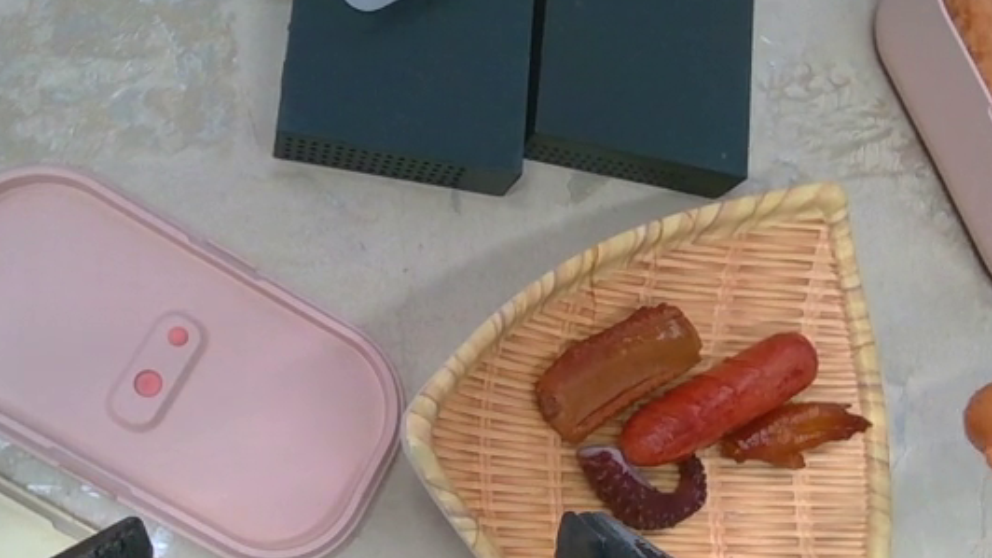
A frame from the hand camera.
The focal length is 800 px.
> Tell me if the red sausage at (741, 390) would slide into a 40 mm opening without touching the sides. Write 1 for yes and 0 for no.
1
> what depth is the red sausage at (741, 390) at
322 mm
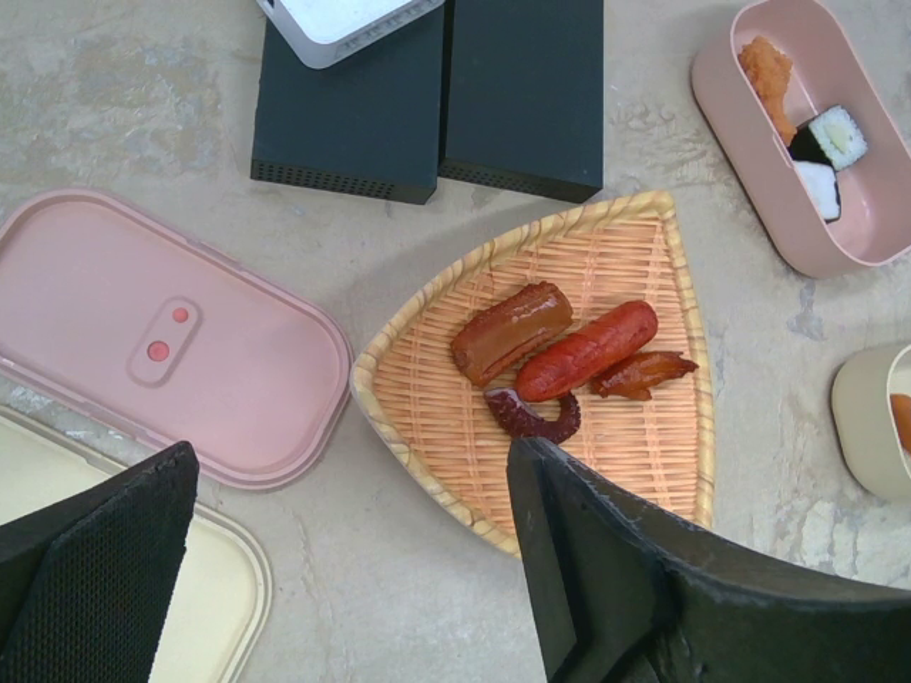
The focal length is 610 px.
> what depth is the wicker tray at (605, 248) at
356 mm
